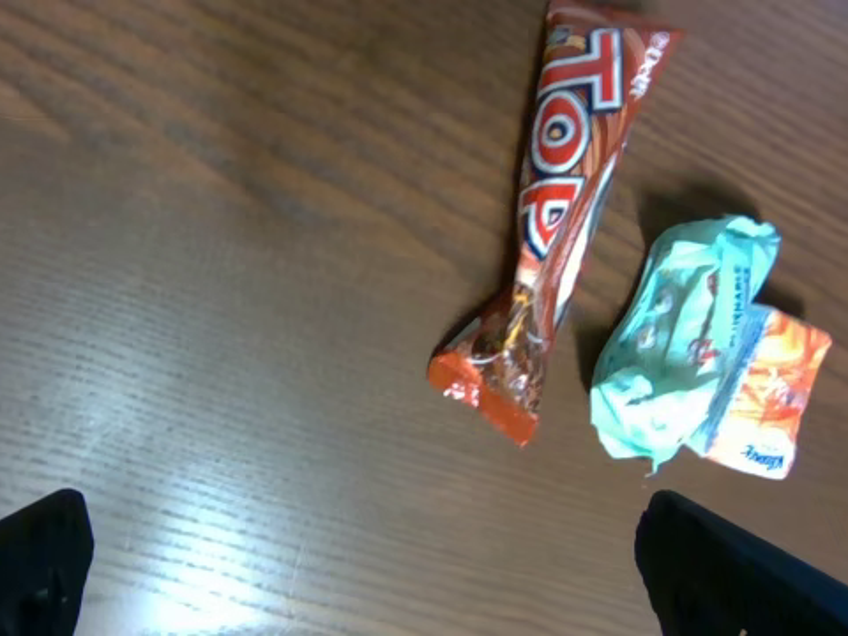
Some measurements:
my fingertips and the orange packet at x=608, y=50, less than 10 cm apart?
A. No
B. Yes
A.
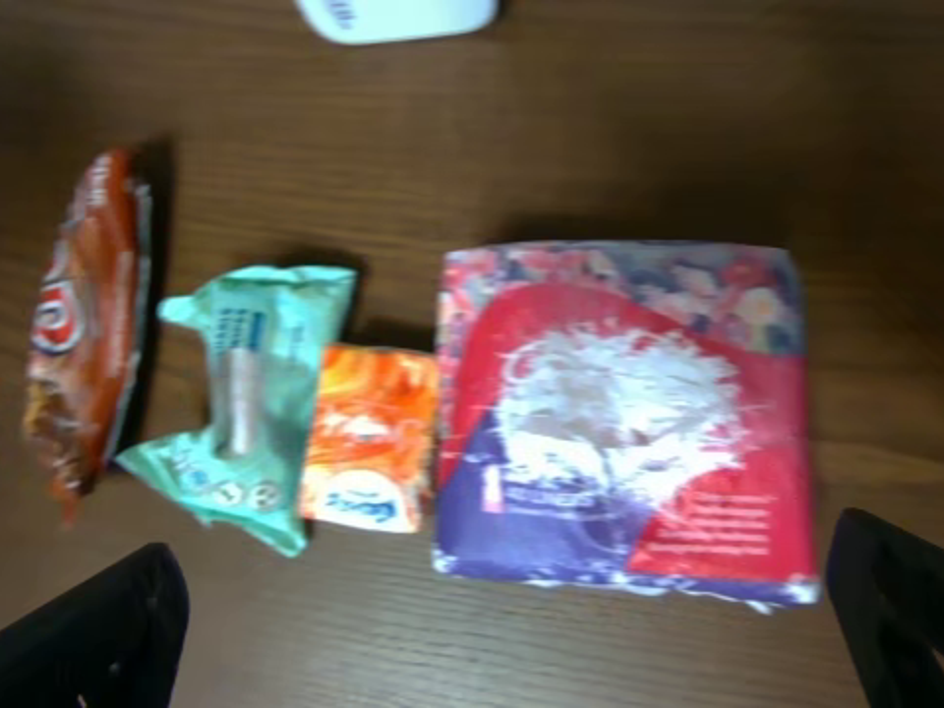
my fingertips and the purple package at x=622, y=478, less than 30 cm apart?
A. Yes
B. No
A.
